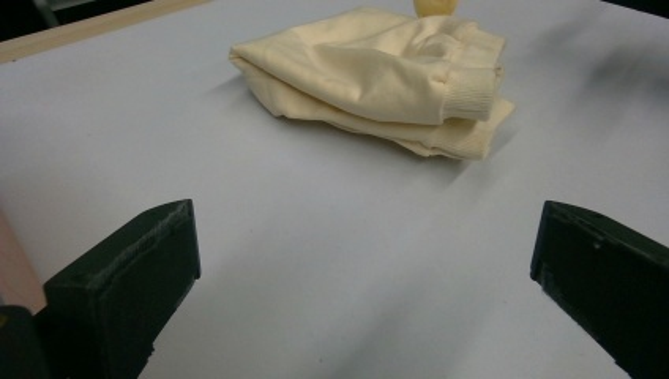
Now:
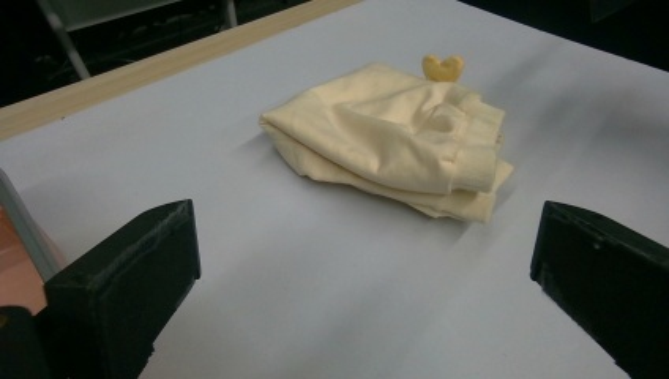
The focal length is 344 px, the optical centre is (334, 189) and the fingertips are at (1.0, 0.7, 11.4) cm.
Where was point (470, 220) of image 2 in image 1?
[466, 157]
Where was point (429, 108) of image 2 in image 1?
[421, 40]
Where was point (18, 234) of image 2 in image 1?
out of view
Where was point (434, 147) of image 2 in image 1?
[423, 66]
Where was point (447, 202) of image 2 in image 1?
[439, 136]
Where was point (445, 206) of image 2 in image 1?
[437, 140]
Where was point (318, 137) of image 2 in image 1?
[292, 67]
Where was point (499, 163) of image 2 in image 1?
[498, 97]
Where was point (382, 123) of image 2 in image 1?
[365, 51]
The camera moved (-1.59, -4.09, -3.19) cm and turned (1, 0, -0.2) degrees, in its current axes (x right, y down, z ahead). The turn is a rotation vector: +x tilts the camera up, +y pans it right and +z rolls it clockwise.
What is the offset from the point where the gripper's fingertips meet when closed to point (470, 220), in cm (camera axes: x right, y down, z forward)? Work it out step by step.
In image 1: (466, 157)
Lens distortion: small
Without the rotation = (466, 157) rotated by (-1, 0, 0.2) degrees = (466, 164)
Shift in y = 164 - 220 = -56 px
Pixels from centre = 164 - 189 = -25 px
Depth = (focal length * move down - pixels from centre * move ahead) / shift = (344 * (-4.09) - (-25) * (-3.19)) / (-56) = (-1406.96 - 79.75) / (-56) = -1486.71 / (-56) = 26.5 cm
Right of the camera = (x - centre x) * depth / focal length = (470 - 334) * 26.5 / 344 = 10.5 cm
Down from the camera = (y - centre y) * depth / focal length = (220 - 189) * 26.5 / 344 = 2.4 cm
From the fingertips = (right, down, depth) - fingertips = (10.5, 2.4, 26.5) - (1.0, 0.7, 11.4) = (9.5, 1.7, 15.1) cm
Between the fingers? no
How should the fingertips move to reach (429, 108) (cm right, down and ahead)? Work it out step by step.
In image 1: (421, 40)
Lens distortion: small
Without the rotation = (421, 40) rotated by (-1, 0, 0.2) degrees = (421, 47)
Shift in y = 47 - 108 = -61 px
Pixels from centre = 47 - 189 = -142 px
Depth = (focal length * move down - pixels from centre * move ahead) / shift = (344 * (-4.09) - (-142) * (-3.19)) / (-61) = (-1406.96 - 452.98) / (-61) = -1859.94 / (-61) = 30.5 cm
Right of the camera = (x - centre x) * depth / focal length = (429 - 334) * 30.5 / 344 = 8.4 cm
Down from the camera = (y - centre y) * depth / focal length = (108 - 189) * 30.5 / 344 = -7.2 cm
From the fingertips = (right, down, depth) - fingertips = (8.4, -7.2, 30.5) - (1.0, 0.7, 11.4) = (7.4, -7.9, 19.1) cm
Between the fingers? no
